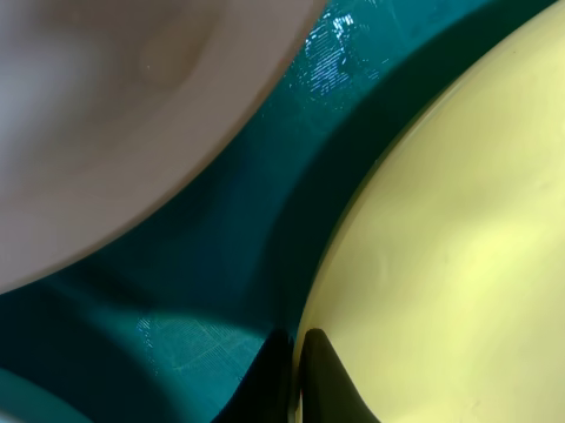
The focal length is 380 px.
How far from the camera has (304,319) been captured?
0.097m

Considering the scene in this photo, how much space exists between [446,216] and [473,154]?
16mm

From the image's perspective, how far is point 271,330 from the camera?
0.099 m

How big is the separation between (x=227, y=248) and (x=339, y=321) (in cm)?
3.4

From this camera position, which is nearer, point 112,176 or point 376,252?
point 112,176

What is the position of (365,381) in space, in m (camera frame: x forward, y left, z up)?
(0.104, -0.023, -0.047)

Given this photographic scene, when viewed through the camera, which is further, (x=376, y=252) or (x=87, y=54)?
(x=376, y=252)

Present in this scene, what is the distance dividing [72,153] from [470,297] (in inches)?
3.95

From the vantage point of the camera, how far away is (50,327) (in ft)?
0.297

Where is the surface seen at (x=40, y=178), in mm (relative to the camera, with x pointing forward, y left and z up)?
(71, 44, 6)

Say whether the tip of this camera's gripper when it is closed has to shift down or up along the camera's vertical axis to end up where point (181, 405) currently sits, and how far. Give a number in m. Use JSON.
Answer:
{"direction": "down", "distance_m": 0.019}

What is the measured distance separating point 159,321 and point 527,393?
0.379 feet

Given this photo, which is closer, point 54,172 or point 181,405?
point 54,172

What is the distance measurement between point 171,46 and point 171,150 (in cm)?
1.9

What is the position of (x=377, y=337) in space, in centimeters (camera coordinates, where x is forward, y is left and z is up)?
(10.0, -2.5, -3.4)

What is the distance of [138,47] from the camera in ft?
0.230

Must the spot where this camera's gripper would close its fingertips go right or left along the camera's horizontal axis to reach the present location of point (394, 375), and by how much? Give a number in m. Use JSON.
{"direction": "right", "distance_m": 0.029}

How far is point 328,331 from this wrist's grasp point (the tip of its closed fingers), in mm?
10

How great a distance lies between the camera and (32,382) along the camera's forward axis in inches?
3.72

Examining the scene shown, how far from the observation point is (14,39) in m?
0.068

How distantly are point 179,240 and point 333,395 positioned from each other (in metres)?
0.048

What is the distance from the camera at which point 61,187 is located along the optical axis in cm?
7.1

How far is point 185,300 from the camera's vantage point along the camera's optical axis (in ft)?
0.307

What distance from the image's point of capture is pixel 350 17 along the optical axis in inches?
2.99

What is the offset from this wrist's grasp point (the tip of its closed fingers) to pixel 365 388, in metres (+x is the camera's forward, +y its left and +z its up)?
(0.010, -0.021, -0.015)
